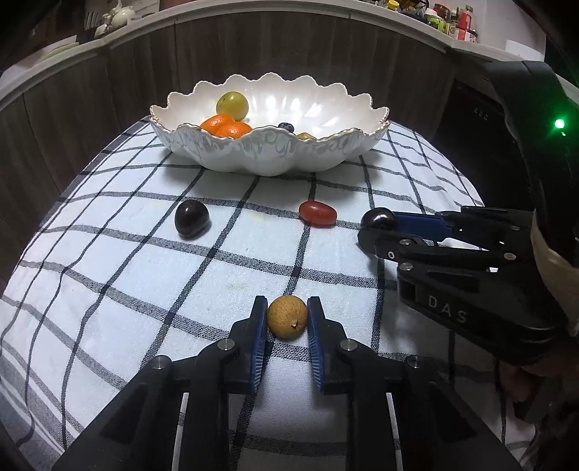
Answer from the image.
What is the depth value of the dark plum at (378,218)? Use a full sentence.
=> The range from the camera to the dark plum at (378,218) is 15.3 centimetres.
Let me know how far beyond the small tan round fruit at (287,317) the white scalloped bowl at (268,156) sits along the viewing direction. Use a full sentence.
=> Relative to the camera, the white scalloped bowl at (268,156) is deeper than the small tan round fruit at (287,317) by 5.2 centimetres.
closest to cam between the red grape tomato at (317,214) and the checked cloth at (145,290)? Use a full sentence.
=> Comparing the red grape tomato at (317,214) with the checked cloth at (145,290), the nearer to the camera is the checked cloth.
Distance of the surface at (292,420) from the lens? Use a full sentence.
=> The z-distance from the camera to the surface at (292,420) is 8.8 centimetres.
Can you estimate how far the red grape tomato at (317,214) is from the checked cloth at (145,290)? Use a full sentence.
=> distance from the checked cloth at (145,290) to the red grape tomato at (317,214) is roughly 13.8 centimetres
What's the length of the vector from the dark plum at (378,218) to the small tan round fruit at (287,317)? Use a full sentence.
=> The distance of the dark plum at (378,218) from the small tan round fruit at (287,317) is about 10.0 centimetres.
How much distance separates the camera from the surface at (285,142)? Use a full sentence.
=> The camera is separated from the surface at (285,142) by 14.1 centimetres.
